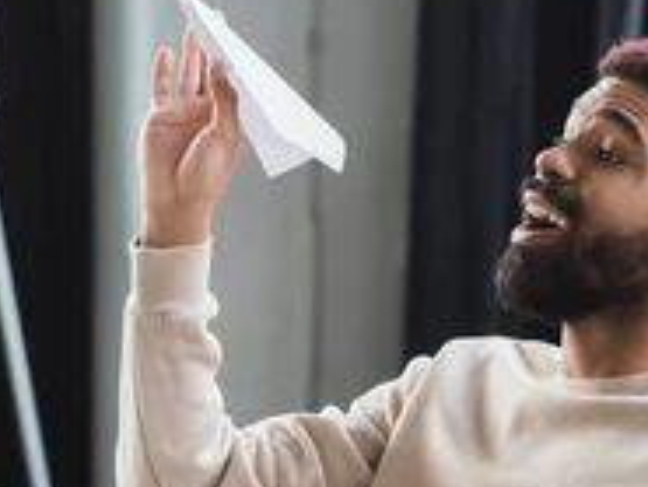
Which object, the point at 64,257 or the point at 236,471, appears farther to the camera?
the point at 64,257

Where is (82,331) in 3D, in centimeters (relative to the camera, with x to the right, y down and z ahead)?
(-40, 14, 434)

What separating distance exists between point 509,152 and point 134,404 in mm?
1618

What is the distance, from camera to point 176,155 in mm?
1837

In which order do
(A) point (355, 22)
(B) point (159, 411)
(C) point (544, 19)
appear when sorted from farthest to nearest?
1. (A) point (355, 22)
2. (C) point (544, 19)
3. (B) point (159, 411)

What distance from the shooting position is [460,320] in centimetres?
360

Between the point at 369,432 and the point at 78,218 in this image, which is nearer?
the point at 369,432

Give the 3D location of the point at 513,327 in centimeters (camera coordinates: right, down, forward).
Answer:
(24, 11, 340)

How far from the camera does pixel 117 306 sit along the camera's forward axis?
4.17 meters

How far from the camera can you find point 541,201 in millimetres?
1853

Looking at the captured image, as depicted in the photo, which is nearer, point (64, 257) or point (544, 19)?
point (544, 19)

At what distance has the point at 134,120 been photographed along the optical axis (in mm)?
3967

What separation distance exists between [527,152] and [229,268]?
0.75m

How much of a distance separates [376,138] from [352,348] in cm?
33

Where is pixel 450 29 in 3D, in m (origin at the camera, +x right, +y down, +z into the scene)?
(0.17, -0.29, 3.67)

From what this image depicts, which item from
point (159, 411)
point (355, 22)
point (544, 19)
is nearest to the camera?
point (159, 411)

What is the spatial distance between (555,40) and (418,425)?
1497mm

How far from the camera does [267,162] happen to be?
67.1 inches

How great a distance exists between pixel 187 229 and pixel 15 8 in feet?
7.96

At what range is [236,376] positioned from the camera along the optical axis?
402 cm

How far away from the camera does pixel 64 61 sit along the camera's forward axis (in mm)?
4235

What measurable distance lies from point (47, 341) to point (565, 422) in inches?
101

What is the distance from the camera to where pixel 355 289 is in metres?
4.06
